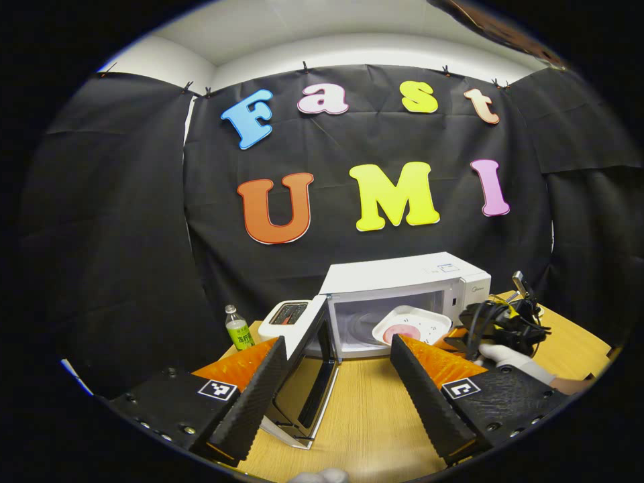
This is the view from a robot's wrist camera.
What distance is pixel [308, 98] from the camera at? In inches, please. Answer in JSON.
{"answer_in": 29.2}
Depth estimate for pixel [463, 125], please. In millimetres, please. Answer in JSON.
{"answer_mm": 674}
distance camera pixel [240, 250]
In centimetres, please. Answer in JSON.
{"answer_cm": 78.3}
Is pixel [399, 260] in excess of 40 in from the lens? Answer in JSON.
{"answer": false}
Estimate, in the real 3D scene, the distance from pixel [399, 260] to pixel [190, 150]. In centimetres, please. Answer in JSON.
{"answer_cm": 97.4}
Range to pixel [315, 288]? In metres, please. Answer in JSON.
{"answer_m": 0.784}
